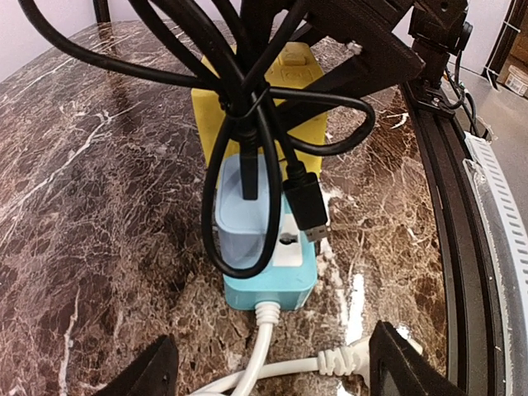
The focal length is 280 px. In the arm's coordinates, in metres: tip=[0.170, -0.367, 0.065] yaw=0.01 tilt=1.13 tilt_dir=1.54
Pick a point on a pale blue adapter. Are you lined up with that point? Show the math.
Pale blue adapter: pixel (286, 282)
Spot straight below the gripper: (257, 363)
Gap right in the picture: about 0.012 m
Gap up in the picture: about 0.036 m
Picture right, in the arm's axes = (cos(yaw), sin(yaw)) = (cos(0.01), sin(0.01)) = (1.000, 0.010)
Picture up, in the arm's axes = (-sin(yaw), cos(yaw)) = (-0.010, 1.000)
Move = gap right * picture right + gap up * picture up = 0.012 * (1.000, 0.010) + 0.036 * (-0.010, 1.000) = (0.012, 0.036) m
Goal = tip + move = (0.170, -0.367) + (0.012, 0.036) = (0.182, -0.331) m
Length of the move = sqrt(0.012^2 + 0.036^2) = 0.038 m
Lined up (within 0.02 m)? 0.038 >= 0.02, so no
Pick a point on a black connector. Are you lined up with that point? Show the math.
Black connector: pixel (303, 193)
Spot straight below the gripper: (257, 363)
Gap right in the picture: about 0.015 m
Gap up in the picture: about 0.056 m
Picture right, in the arm's axes = (cos(yaw), sin(yaw)) = (cos(0.01), sin(0.01)) = (1.000, 0.010)
Picture up, in the arm's axes = (-sin(yaw), cos(yaw)) = (-0.010, 1.000)
Move = gap right * picture right + gap up * picture up = 0.015 * (1.000, 0.010) + 0.056 * (-0.010, 1.000) = (0.014, 0.056) m
Goal = tip + move = (0.170, -0.367) + (0.014, 0.056) = (0.184, -0.311) m
Length of the move = sqrt(0.014^2 + 0.056^2) = 0.058 m
Lined up (within 0.02 m)? 0.058 >= 0.02, so no
